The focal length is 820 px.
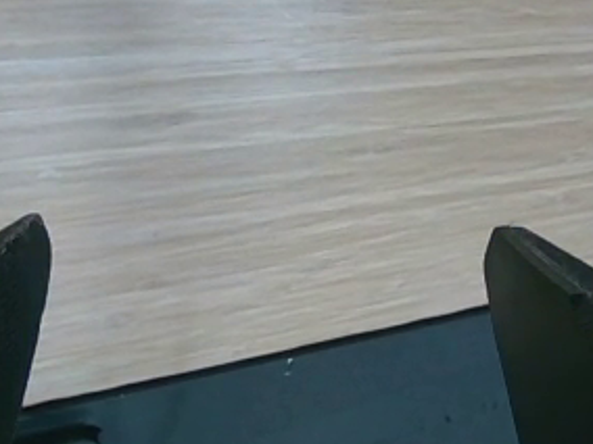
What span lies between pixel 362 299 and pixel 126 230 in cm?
11.9

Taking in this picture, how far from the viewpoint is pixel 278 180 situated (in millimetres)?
327

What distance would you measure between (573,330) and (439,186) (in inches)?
10.30

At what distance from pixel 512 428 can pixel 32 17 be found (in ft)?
1.10

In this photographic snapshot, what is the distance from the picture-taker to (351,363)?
388 millimetres

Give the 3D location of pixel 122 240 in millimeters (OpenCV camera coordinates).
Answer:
(-65, 7, 309)

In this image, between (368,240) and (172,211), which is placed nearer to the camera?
(172,211)

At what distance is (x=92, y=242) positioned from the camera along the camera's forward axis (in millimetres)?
305

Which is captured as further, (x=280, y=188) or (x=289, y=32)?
(x=280, y=188)

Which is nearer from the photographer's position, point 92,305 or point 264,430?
point 92,305

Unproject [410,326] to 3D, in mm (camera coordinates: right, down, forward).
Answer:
(54, 49, 398)

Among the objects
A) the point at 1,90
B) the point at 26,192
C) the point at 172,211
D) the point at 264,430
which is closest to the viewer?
the point at 1,90

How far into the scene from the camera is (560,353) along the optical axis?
0.365 feet

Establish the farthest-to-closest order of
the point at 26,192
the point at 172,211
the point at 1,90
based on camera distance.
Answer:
1. the point at 172,211
2. the point at 26,192
3. the point at 1,90

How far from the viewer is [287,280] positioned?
352 mm

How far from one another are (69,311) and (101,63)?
0.320 ft

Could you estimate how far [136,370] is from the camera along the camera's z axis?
340mm

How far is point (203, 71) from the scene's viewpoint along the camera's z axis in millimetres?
292

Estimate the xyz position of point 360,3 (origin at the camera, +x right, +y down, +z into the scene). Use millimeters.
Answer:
(24, -83, 306)

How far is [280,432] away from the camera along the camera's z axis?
0.39 meters

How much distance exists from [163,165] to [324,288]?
9.9 centimetres

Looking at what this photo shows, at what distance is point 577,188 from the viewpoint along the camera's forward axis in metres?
0.41

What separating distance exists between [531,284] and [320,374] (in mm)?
267
